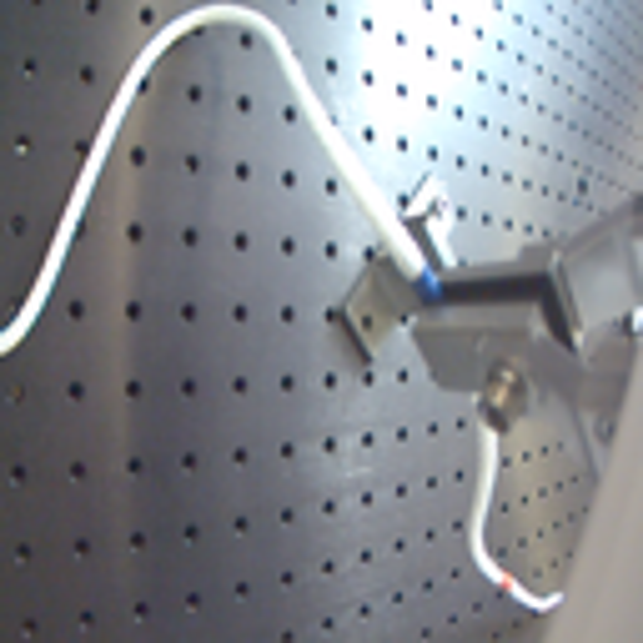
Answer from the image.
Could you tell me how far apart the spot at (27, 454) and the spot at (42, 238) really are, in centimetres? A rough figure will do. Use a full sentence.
The direct distance between the spot at (27, 454) and the spot at (42, 238) works out to 6 centimeters.
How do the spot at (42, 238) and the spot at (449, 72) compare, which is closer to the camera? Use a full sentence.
Looking at the spot at (42, 238) and the spot at (449, 72), the camera sits closer to the spot at (42, 238).
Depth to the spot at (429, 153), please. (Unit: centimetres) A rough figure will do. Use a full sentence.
The camera is separated from the spot at (429, 153) by 31 centimeters.
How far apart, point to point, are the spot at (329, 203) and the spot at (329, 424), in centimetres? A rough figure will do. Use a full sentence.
Measured point to point, the spot at (329, 203) and the spot at (329, 424) are 8 centimeters apart.
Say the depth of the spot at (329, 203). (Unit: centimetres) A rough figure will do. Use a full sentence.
The z-distance from the camera to the spot at (329, 203) is 27 centimeters.
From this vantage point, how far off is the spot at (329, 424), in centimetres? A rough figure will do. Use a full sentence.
The distance from the camera to the spot at (329, 424) comes out to 27 centimeters.
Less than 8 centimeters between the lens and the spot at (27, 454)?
no
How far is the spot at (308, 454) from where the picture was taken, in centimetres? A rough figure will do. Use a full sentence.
The estimated depth of the spot at (308, 454) from the camera is 26 centimeters.
